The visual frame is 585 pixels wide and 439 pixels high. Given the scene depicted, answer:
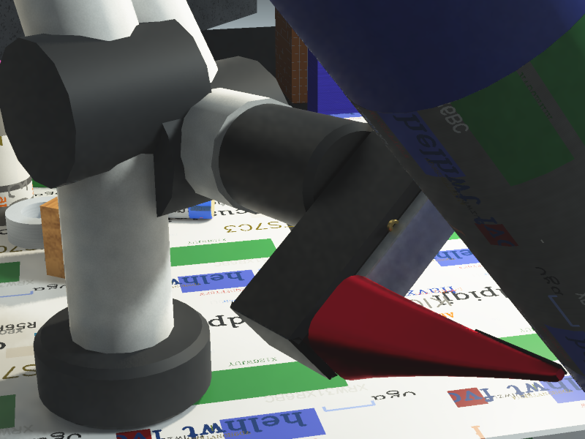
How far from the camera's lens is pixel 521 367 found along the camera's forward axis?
308 mm

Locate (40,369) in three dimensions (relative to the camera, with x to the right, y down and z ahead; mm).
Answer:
(-128, 76, 534)

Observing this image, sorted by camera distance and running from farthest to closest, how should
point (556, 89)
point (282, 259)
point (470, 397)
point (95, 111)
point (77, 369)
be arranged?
point (470, 397), point (77, 369), point (95, 111), point (282, 259), point (556, 89)

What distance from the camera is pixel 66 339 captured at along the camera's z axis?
1.781 feet

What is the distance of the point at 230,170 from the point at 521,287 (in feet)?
0.703

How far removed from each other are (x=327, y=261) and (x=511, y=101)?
16.9 cm

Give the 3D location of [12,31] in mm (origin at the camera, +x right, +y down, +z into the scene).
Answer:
(-1108, -746, 4157)

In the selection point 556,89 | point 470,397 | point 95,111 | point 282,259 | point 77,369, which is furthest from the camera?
point 470,397

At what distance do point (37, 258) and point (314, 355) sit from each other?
39.8 cm

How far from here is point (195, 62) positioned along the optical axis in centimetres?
50.0

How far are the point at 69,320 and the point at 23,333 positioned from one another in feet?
0.281

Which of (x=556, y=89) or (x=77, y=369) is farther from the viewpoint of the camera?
(x=77, y=369)

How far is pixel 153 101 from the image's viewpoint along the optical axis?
1.589ft

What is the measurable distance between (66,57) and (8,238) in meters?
0.316

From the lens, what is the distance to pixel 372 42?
0.214 m

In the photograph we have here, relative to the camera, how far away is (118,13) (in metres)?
0.488

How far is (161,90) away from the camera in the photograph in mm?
487

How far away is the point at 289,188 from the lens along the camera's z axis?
1.380 feet

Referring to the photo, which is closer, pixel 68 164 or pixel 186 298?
pixel 68 164

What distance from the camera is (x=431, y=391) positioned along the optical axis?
0.561m

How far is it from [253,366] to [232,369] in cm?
1.2

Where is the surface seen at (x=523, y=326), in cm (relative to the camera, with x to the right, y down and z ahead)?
(13.9, 6.4, 62.8)

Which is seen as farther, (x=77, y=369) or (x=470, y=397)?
(x=470, y=397)
